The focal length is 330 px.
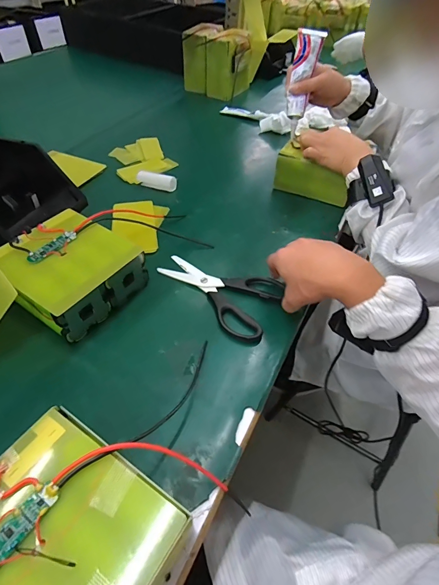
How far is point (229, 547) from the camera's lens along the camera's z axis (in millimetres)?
374

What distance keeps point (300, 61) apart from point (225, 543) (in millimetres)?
727

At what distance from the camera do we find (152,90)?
3.351 ft

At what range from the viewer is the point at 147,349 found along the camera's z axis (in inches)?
16.08

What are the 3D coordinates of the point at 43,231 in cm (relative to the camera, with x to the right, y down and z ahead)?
(-22.7, -7.9, 43.1)

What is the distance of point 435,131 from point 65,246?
19.94 inches

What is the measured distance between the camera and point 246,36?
0.898m

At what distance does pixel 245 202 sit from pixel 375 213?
0.240 meters

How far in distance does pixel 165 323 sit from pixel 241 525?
256mm

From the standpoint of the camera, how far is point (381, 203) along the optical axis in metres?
0.477

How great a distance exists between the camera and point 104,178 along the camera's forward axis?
0.672m

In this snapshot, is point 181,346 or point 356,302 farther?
point 181,346

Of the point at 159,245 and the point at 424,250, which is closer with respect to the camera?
the point at 424,250

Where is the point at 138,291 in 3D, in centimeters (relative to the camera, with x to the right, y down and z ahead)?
(-11.3, -0.2, 46.6)

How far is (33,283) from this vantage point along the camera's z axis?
37.7 cm

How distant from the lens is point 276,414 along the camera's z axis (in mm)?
1072

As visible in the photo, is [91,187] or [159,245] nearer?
[159,245]

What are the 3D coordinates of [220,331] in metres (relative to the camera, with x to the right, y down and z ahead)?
(0.002, 0.051, 0.428)

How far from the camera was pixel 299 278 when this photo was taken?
14.72 inches

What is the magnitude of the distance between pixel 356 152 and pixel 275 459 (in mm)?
864

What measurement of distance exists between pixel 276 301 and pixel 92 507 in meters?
0.308

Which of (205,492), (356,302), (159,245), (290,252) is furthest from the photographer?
(159,245)

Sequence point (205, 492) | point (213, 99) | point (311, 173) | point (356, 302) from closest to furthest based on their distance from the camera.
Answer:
point (205, 492)
point (356, 302)
point (311, 173)
point (213, 99)
